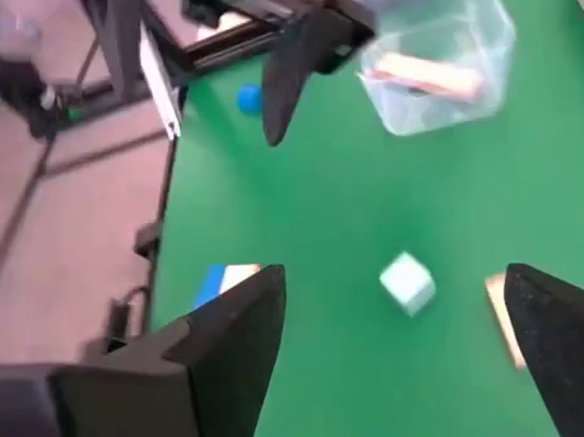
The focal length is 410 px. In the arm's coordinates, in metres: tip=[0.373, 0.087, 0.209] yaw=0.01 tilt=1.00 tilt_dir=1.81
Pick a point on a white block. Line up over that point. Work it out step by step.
White block: at (407, 282)
Where the gripper would land: (477, 407)
Gap right in the image ≈ -0.034 m
Gap up in the image ≈ 0.082 m
Image right, in the arm's axes = (cos(yaw), sin(yaw)) = (cos(0.01), sin(0.01)) = (1.000, 0.010)
Image up, in the arm's axes = (-sin(yaw), cos(yaw)) = (-0.010, 1.000)
Move = gap right × image right + gap up × image up = -0.034 × (1.000, 0.010) + 0.082 × (-0.010, 1.000) = (-0.035, 0.082) m
Goal = tip + move = (0.373, 0.087) + (-0.035, 0.082) = (0.338, 0.169) m
Distance to move = √((-0.035)² + 0.082²) = 0.089 m
Lined up before the move (within 0.02 m)? 0.089 ≥ 0.02, so no
